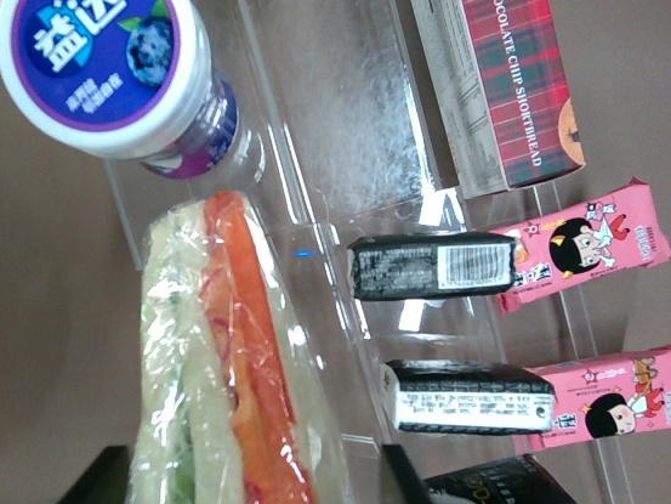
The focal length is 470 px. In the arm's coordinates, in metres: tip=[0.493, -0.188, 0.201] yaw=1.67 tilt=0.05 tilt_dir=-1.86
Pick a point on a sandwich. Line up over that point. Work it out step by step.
Sandwich: at (236, 414)
Spot straight below the gripper: (258, 452)
Gap right in the image ≈ -0.004 m
Gap up in the image ≈ 0.020 m
Image right, in the arm's axes = (cos(yaw), sin(yaw)) = (cos(1.67), sin(1.67)) = (-0.099, 0.995)
Image up, in the arm's axes = (-sin(yaw), cos(yaw)) = (-0.995, -0.099)
Move = gap right · image right + gap up · image up = -0.004 · (-0.099, 0.995) + 0.020 · (-0.995, -0.099) = (-0.020, -0.006) m
Target = tip + move = (0.493, -0.188) + (-0.020, -0.006) = (0.473, -0.194) m
Distance to move = √((-0.020)² + (-0.006)²) = 0.021 m
Lined up to begin with (within 0.02 m)? 0.021 ≥ 0.02, so no
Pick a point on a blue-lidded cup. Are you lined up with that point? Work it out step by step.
Blue-lidded cup: at (114, 73)
Spot straight below the gripper: (258, 452)
Gap right in the image ≈ -0.032 m
Gap up in the image ≈ 0.114 m
Image right, in the arm's axes = (cos(yaw), sin(yaw)) = (cos(1.67), sin(1.67)) = (-0.099, 0.995)
Image up, in the arm's axes = (-sin(yaw), cos(yaw)) = (-0.995, -0.099)
Move = gap right · image right + gap up · image up = -0.032 · (-0.099, 0.995) + 0.114 · (-0.995, -0.099) = (-0.110, -0.043) m
Target = tip + move = (0.493, -0.188) + (-0.110, -0.043) = (0.383, -0.231) m
Distance to move = √((-0.110)² + (-0.043)²) = 0.118 m
Lined up (within 0.02 m)? 0.118 ≥ 0.02, so no
